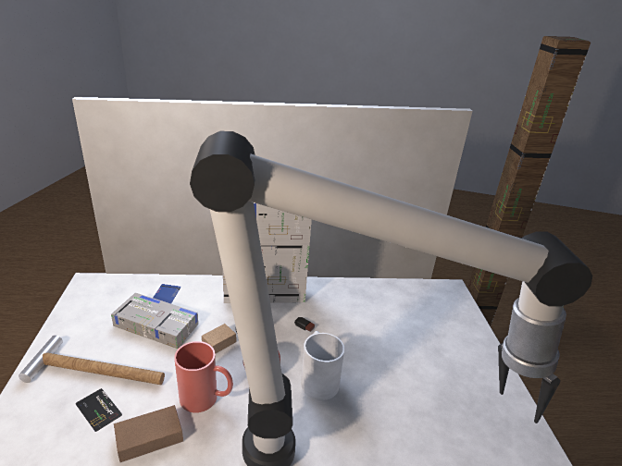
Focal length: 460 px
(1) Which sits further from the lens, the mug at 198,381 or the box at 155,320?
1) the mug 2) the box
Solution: 2)
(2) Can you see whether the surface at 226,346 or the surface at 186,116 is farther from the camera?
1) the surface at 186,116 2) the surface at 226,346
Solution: 1)
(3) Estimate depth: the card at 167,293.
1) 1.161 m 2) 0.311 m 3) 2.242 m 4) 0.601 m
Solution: 1)
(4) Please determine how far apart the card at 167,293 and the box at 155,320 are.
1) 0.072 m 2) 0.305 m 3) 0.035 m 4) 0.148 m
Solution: 4)
